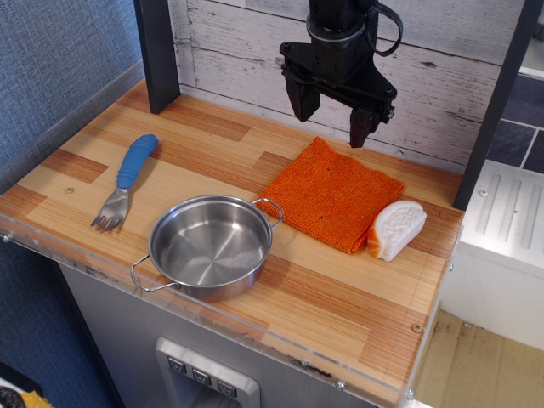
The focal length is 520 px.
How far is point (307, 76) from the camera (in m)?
0.415
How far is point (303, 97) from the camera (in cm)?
42.8
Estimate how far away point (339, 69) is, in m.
0.370
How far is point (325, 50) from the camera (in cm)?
36.5
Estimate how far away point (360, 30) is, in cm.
34.6
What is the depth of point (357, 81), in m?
0.382
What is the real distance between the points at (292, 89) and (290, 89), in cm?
0.3
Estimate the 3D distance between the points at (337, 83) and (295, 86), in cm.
4.4
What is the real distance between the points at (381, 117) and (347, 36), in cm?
7.4
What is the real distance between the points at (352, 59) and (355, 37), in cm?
2.7
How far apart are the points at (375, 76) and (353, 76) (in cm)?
1.6
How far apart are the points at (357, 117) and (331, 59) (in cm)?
5.1
